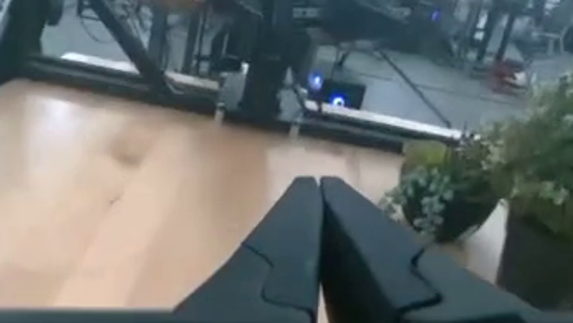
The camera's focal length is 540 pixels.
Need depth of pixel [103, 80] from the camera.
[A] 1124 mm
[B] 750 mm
[B] 750 mm
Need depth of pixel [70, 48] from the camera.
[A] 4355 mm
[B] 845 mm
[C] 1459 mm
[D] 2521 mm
[B] 845 mm
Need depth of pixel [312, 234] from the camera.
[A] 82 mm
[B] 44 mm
[A] 82 mm
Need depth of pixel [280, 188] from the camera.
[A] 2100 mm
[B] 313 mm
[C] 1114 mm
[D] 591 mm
[D] 591 mm
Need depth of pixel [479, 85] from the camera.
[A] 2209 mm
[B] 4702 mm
[B] 4702 mm
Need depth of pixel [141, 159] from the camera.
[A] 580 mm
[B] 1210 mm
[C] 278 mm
[A] 580 mm
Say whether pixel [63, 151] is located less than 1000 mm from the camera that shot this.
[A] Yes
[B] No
[A] Yes
